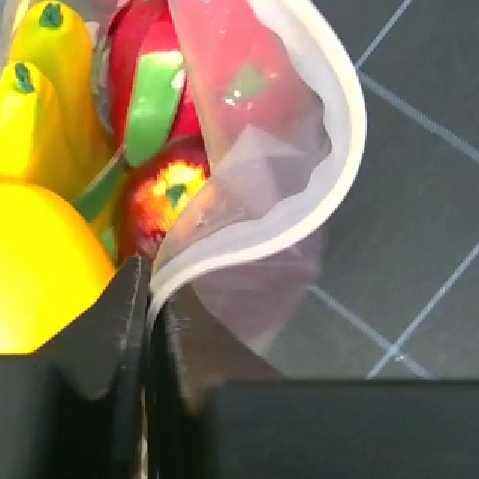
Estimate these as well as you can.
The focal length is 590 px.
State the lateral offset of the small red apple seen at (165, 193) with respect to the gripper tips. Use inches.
0.2 inches right, more or less.

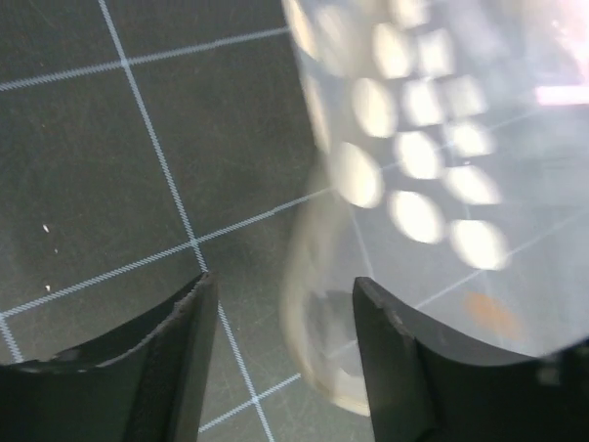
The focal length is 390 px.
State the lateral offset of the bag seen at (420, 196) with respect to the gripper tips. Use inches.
4.0 inches right, more or less.

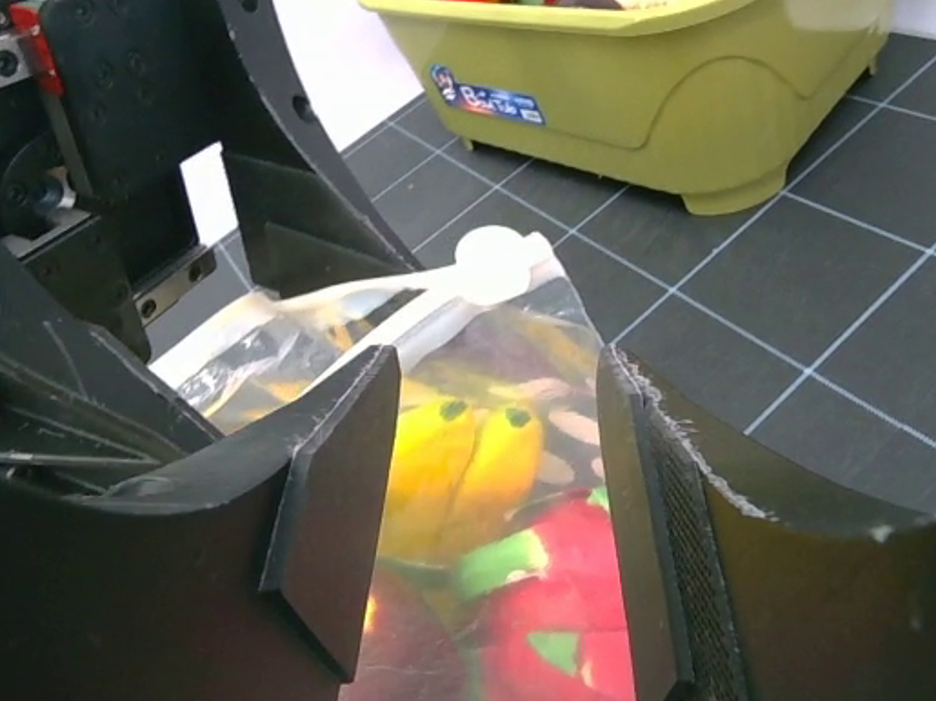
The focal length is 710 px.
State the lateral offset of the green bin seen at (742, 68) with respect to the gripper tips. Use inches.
5.3 inches right, more or less.

